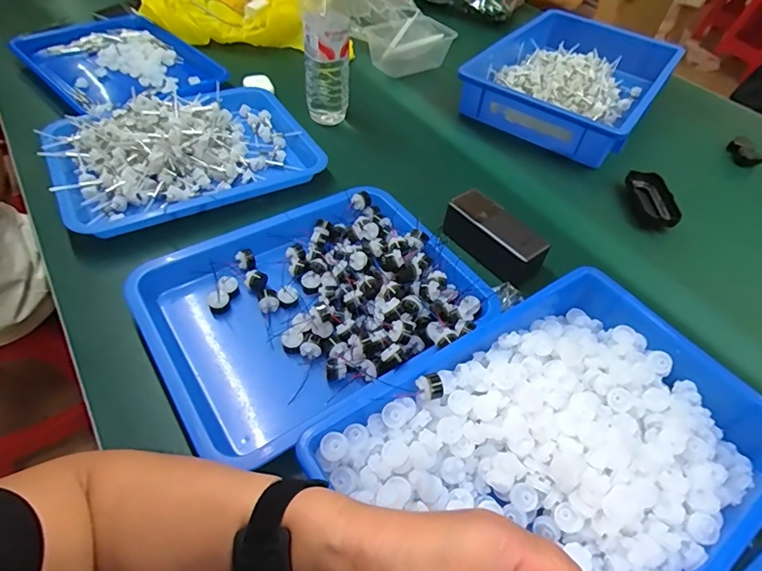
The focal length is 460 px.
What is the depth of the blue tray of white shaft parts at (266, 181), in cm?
62.7
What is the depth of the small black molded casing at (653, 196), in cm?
67.3
